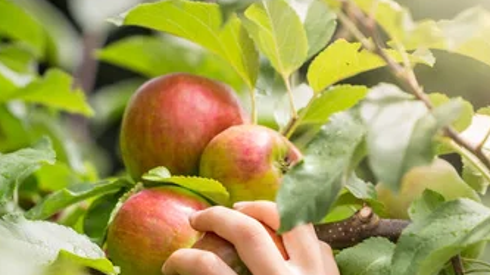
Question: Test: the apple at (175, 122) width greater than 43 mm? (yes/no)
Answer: Yes.

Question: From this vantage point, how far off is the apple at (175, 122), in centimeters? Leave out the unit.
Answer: 94.0

